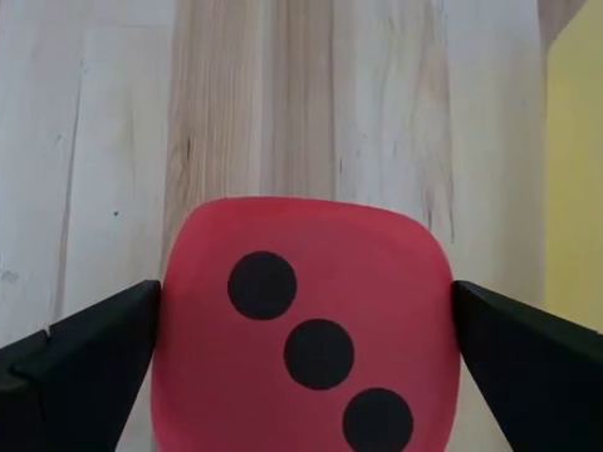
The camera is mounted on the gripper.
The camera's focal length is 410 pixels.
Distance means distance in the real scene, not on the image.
Q: Estimate the distance that separates the spot at (277, 32) and the spot at (479, 379). Answer in a sentence.
A: The spot at (277, 32) and the spot at (479, 379) sit about 6.5 inches from each other.
Q: Given the spot at (479, 379) and the spot at (76, 431), return the one closer to the camera. Answer in a sentence.
A: Comparing how far the spot at (479, 379) and the spot at (76, 431) are from the camera, the nearer is the spot at (76, 431).
Q: So how far away from us is the spot at (277, 32) in this picture? Answer in a sentence.
A: The depth of the spot at (277, 32) is 7.5 inches.
